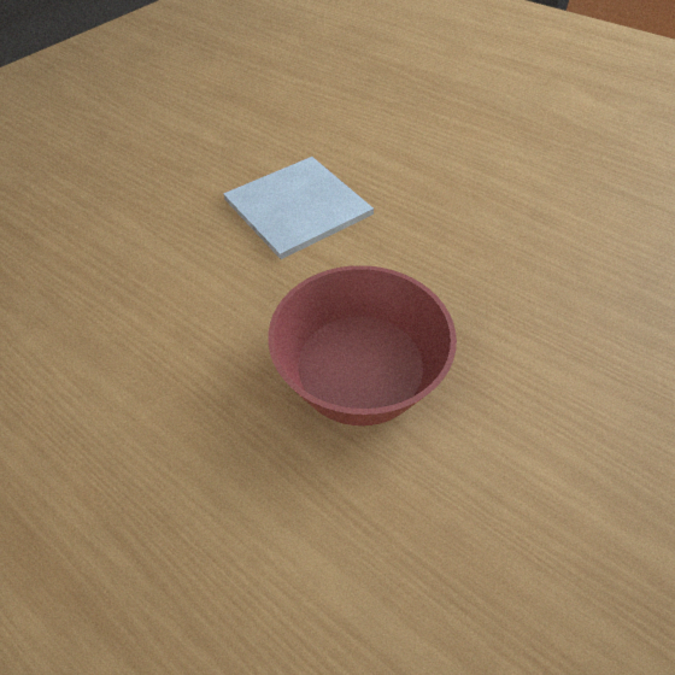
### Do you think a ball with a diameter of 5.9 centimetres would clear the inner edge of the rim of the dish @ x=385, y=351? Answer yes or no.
yes

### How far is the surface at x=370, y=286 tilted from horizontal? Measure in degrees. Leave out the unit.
70

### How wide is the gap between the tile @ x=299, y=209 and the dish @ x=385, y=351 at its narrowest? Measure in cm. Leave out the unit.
6.2

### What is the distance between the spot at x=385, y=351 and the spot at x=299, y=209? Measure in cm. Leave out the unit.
14.0

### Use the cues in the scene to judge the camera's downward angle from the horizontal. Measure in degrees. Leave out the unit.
52

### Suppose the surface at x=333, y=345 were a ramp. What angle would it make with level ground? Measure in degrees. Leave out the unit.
0

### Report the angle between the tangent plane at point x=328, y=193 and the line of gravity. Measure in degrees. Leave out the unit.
90

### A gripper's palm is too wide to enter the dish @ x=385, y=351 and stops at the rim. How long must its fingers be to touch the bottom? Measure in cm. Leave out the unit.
3.0

